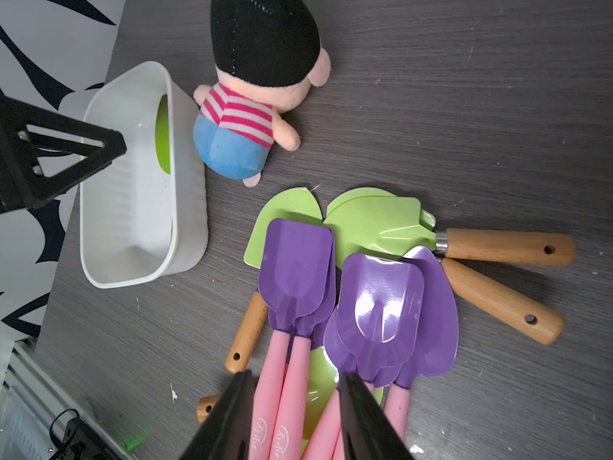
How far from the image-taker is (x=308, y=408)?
251 mm

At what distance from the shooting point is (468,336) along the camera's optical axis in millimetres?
221

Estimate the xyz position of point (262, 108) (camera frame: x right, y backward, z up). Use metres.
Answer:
(-0.044, -0.261, 0.111)

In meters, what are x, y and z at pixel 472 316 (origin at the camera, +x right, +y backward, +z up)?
(0.138, -0.222, -0.067)

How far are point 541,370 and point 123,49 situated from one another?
681 millimetres

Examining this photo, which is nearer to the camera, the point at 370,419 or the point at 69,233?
the point at 370,419

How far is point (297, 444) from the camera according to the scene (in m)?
0.209

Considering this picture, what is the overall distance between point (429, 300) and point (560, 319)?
3.05 inches

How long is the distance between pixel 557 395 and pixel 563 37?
0.857 ft

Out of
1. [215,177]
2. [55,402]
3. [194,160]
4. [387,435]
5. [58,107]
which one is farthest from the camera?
[58,107]

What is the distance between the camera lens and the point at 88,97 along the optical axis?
488mm

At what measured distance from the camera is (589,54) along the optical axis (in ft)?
0.702

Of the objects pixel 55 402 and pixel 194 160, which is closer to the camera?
pixel 194 160

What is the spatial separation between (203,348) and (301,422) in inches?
6.30

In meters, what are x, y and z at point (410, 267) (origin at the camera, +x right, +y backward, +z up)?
(0.085, -0.218, -0.029)

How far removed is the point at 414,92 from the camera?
0.855ft

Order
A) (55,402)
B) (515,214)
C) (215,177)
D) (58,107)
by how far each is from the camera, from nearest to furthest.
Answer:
(515,214) < (215,177) < (55,402) < (58,107)

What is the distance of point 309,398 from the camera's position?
25.5 cm

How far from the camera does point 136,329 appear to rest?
36.8 cm

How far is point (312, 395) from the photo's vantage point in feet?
0.837

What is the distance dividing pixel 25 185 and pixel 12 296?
1.538 feet

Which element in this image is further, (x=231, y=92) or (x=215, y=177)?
(x=215, y=177)

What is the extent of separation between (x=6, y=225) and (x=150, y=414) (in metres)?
0.395
